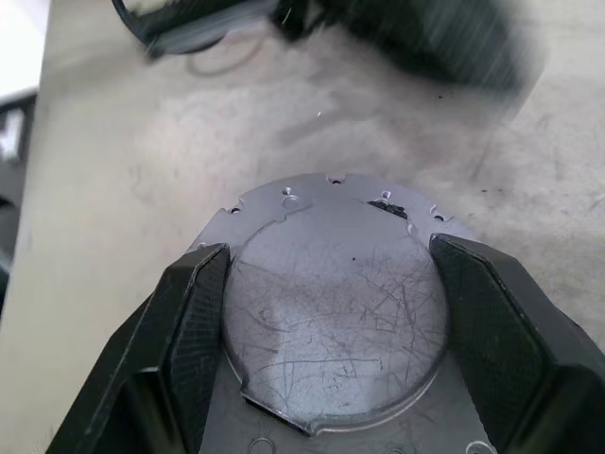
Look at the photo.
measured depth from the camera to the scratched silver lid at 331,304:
3.7 in.
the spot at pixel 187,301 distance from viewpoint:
2.8 in.
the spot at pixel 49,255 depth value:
6.0 in.
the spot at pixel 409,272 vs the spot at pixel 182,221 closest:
The spot at pixel 409,272.
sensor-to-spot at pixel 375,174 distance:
6.0 in.
